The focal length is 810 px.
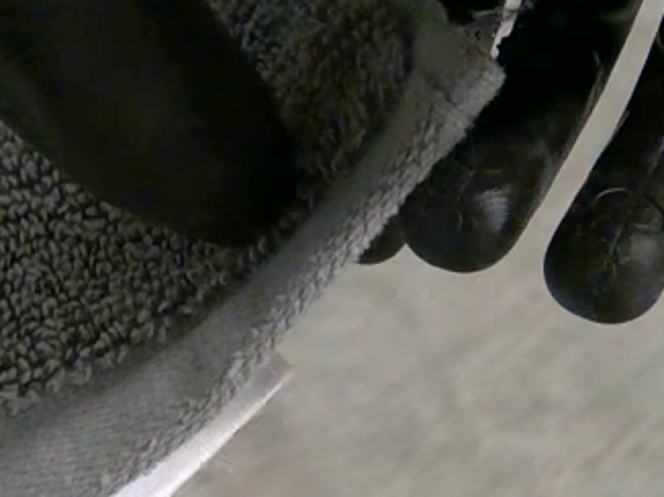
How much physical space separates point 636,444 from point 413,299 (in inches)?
7.47

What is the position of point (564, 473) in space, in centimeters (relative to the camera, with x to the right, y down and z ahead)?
(16.8, 16.2, 56.5)

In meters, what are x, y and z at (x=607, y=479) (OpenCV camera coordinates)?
(0.199, 0.166, 0.560)

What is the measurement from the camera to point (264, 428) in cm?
60.0

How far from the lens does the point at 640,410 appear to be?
0.555 m

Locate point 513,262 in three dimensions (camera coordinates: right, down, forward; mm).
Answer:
(128, 11, 565)

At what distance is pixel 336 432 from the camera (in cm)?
59.1

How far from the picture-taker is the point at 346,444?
0.590m

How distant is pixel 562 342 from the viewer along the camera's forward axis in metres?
0.562

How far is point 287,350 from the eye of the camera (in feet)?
1.949

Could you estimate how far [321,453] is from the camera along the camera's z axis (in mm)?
593

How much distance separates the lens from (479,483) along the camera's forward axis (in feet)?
1.886

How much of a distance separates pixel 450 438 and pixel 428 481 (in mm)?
37

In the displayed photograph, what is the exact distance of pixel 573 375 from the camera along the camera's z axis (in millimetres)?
562
